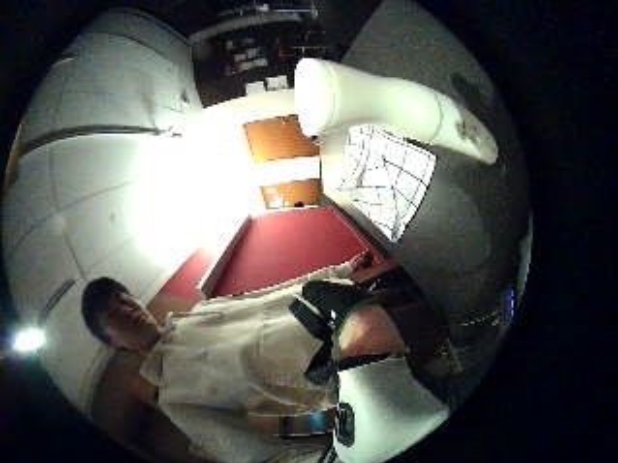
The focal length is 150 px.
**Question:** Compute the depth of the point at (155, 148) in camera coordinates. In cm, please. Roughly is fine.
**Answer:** 132 centimetres

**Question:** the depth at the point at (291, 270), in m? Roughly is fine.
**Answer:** 1.73 metres

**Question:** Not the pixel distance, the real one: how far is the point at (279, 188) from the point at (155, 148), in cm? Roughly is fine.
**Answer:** 366 centimetres

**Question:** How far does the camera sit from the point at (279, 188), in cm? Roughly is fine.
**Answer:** 470 centimetres

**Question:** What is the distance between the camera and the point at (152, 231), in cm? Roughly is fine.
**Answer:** 136 centimetres

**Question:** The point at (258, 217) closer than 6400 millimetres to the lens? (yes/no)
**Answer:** Yes

